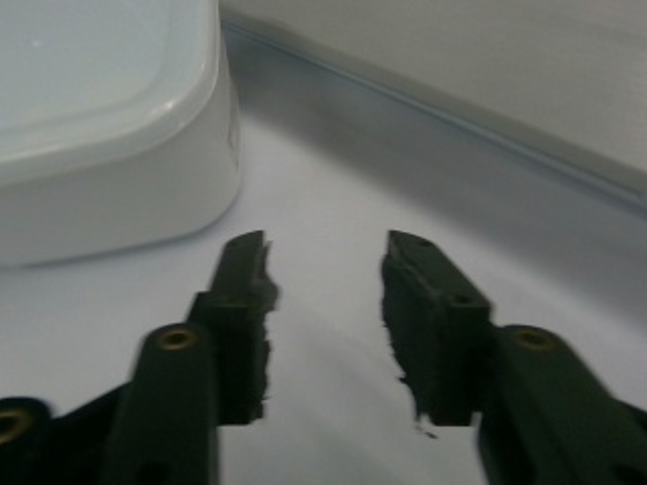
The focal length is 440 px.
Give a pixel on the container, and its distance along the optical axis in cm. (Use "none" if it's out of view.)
(43, 122), 12 cm
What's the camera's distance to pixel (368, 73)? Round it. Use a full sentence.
Relative to the camera, pixel (368, 73) sits at a depth of 20 cm.
